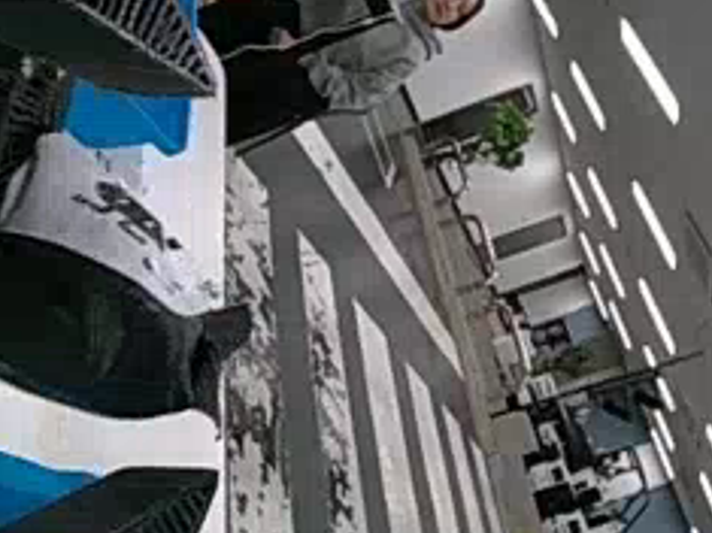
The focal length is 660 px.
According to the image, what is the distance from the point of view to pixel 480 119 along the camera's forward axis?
946.2 cm

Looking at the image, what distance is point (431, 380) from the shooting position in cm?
548.8

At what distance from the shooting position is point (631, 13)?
5.52 meters

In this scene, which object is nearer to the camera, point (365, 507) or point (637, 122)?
point (365, 507)

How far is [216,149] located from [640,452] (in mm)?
10834

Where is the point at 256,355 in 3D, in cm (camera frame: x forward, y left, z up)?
(257.8, 36.8, -34.1)

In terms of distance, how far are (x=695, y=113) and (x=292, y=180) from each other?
10.810ft

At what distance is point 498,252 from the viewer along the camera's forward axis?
9.55 meters

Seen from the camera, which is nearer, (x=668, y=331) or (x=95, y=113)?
(x=95, y=113)

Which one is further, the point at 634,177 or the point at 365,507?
the point at 634,177

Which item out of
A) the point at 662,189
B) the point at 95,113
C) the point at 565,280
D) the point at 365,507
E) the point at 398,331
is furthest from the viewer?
the point at 565,280

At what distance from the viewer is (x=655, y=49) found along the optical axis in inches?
208.23

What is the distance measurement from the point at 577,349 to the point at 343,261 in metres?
6.21

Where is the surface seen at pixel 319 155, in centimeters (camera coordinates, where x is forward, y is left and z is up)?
(459.2, 23.0, 75.4)

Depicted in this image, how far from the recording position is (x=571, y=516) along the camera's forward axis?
28.407ft

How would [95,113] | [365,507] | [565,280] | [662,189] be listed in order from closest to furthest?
[95,113]
[365,507]
[662,189]
[565,280]

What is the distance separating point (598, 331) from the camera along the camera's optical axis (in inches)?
366.24

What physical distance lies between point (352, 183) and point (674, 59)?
2.77m

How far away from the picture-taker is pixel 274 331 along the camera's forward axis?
282.5 centimetres

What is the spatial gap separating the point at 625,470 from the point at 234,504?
966.0 centimetres

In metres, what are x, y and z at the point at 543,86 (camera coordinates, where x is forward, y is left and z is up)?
(9.128, -2.678, 2.576)

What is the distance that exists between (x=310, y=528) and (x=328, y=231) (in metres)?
2.04

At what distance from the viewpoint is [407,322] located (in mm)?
5413
